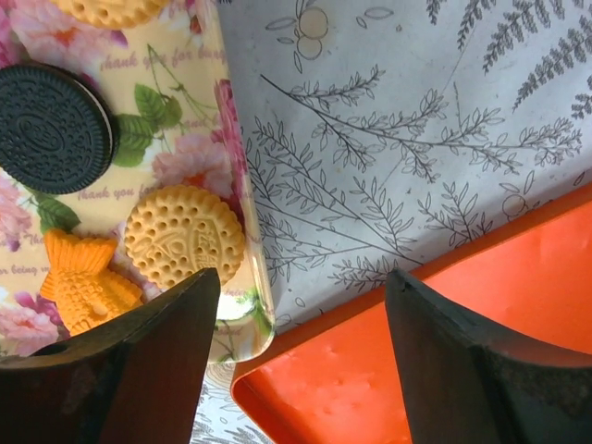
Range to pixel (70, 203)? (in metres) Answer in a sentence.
It's roughly 0.17 m from the lens.
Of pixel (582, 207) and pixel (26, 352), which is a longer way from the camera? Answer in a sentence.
Pixel (26, 352) lies farther out.
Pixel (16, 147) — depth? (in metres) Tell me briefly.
Looks like 0.14 m.
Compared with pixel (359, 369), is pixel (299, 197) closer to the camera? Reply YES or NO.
YES.
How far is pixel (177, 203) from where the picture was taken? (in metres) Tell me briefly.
Roughly 0.15 m.
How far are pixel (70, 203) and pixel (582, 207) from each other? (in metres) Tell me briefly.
Roughly 0.21 m in a straight line.
